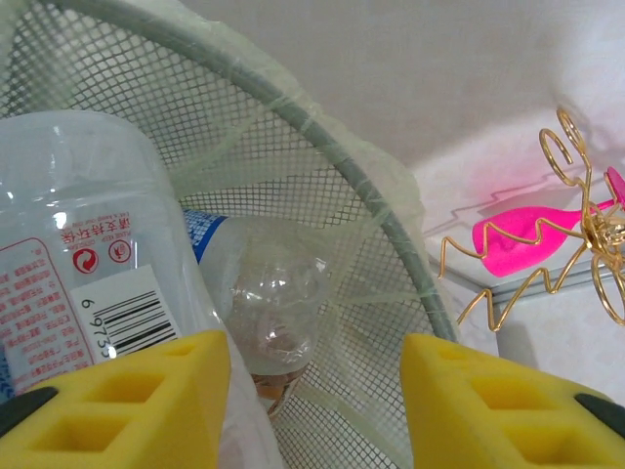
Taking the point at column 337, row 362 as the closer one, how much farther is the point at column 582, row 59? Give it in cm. Something like 14.8cm.
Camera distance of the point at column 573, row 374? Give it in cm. Around 67.1cm.
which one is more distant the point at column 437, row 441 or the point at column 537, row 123 The point at column 537, row 123 is farther.
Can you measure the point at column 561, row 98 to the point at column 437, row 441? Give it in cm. Around 41.3cm, point to point.
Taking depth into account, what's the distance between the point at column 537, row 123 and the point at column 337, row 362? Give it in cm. approx 36.1cm
